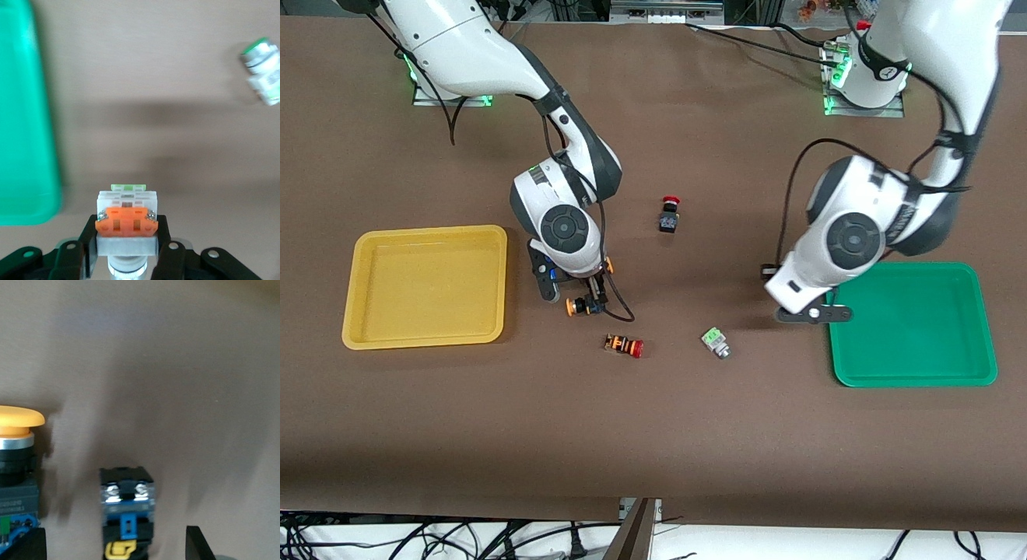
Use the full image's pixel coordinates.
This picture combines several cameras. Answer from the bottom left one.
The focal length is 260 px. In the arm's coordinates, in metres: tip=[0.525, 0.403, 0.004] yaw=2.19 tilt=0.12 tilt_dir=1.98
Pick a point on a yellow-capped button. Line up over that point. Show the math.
Yellow-capped button: pixel (127, 537)
Going straight down, the gripper lands at: (117, 532)
Gap right in the image ~ 0.003 m
Gap up in the image ~ 0.013 m
Image right, in the arm's axes = (cos(yaw), sin(yaw)) = (cos(2.19), sin(2.19)) = (-0.580, 0.814)
Image up, in the arm's axes = (-sin(yaw), cos(yaw)) = (-0.814, -0.580)
Move = gap right * image right + gap up * image up = 0.003 * (-0.580, 0.814) + 0.013 * (-0.814, -0.580) = (-0.012, -0.005) m
Target = tip + move = (0.525, 0.403) + (-0.012, -0.005) = (0.513, 0.398) m
Distance to move = sqrt((-0.012)**2 + (-0.005)**2) = 0.013 m
Lined up before the move (within 0.02 m)? 0.013 < 0.02, so yes
